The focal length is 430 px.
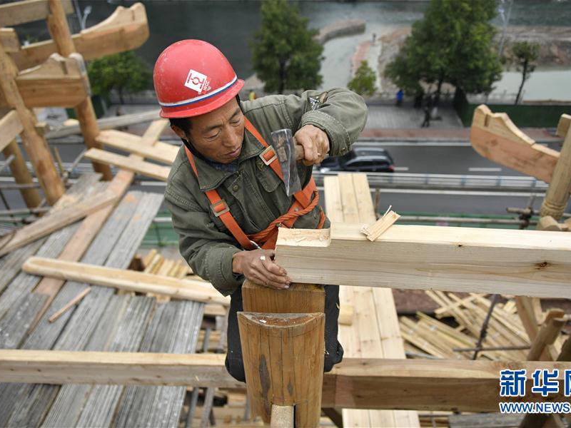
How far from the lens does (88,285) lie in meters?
5.97

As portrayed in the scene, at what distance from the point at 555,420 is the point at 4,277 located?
6886 millimetres

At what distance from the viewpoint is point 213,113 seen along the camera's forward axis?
219cm

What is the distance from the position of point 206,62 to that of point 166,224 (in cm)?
1112

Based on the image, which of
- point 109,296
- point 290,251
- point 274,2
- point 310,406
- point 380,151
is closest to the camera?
point 290,251

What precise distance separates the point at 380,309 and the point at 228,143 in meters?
3.26

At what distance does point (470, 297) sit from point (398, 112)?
59.5ft

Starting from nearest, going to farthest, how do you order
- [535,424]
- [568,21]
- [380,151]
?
[535,424]
[568,21]
[380,151]

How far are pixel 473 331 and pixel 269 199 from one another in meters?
9.13

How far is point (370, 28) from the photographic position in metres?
43.6

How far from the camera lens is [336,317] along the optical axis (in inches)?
118

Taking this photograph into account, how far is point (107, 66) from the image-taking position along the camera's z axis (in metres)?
26.3

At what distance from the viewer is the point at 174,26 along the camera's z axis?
45.8 m

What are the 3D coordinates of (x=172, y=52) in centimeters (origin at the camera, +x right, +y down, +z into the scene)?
(-56, -80, 212)

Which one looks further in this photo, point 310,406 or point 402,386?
point 402,386

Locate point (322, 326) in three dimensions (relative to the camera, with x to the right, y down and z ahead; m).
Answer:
(0.20, 0.59, 2.21)

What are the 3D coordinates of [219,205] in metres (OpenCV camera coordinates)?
(-0.39, -0.05, 2.51)

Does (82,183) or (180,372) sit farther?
(82,183)

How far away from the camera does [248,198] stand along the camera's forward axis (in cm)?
263

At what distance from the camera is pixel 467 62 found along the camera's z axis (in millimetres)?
22053

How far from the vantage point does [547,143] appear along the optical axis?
61.6 ft

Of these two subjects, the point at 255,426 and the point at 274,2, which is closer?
the point at 255,426

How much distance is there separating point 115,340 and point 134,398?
84 centimetres
